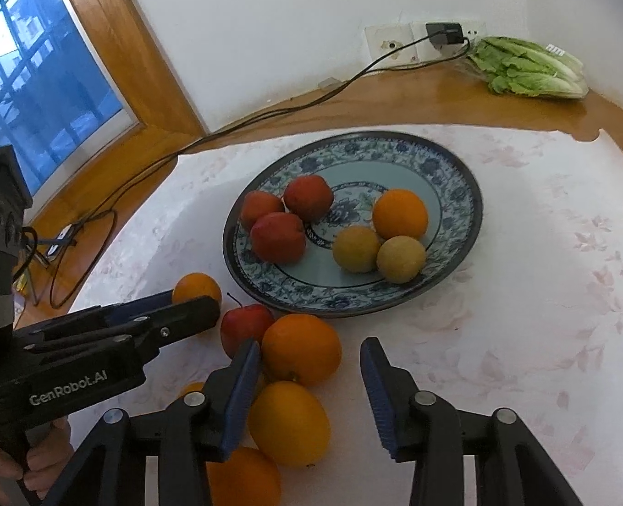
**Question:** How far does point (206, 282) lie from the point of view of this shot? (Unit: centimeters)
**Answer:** Approximately 15.8 centimeters.

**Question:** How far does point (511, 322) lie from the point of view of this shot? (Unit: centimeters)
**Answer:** Approximately 11.2 centimeters.

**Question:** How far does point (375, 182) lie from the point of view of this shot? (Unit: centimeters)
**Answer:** Approximately 20.2 centimeters.

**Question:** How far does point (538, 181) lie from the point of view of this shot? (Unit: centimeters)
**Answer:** Approximately 15.9 centimeters.

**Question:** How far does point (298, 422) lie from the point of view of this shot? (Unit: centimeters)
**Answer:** Approximately 9.2 centimeters.

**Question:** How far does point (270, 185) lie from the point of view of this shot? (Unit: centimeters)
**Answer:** Approximately 22.8 centimeters.

